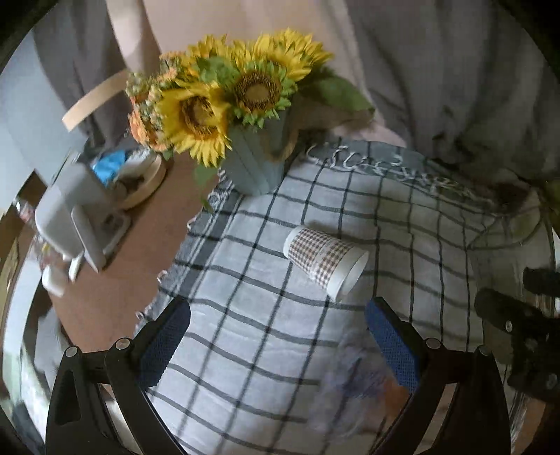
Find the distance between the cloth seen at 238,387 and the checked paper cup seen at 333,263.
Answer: 19.7 cm
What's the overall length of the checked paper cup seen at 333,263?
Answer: 10.4 cm
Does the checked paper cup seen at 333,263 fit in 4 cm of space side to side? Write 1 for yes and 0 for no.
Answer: 0
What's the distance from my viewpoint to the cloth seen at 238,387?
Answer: 21.8 cm
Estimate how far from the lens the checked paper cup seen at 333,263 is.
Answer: 23.0 cm
